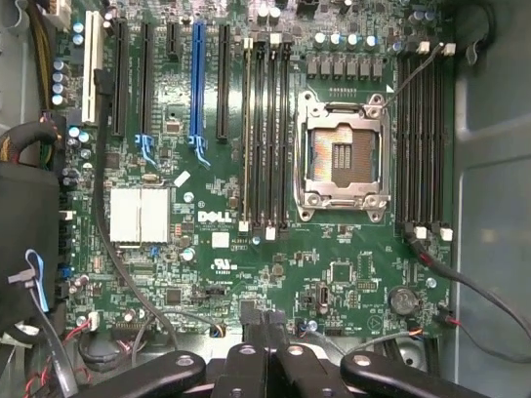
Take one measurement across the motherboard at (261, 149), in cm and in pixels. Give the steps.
Physical size ~ 30.8 cm
Endpoints: (68, 147), (452, 152)
Size in pixels = sqrt((452 - 68)**2 + (152 - 147)**2) = 384 px
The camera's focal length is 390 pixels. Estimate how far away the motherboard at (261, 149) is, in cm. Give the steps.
Distance = focal length * physical size / size in pixels = 390 * 30.8 / 384 = 31.3 cm
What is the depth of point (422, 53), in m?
0.30
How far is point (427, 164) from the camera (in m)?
0.30
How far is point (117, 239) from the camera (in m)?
0.29
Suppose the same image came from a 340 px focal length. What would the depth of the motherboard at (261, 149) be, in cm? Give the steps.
Distance = focal length * physical size / size in pixels = 340 * 30.8 / 384 = 27.3 cm
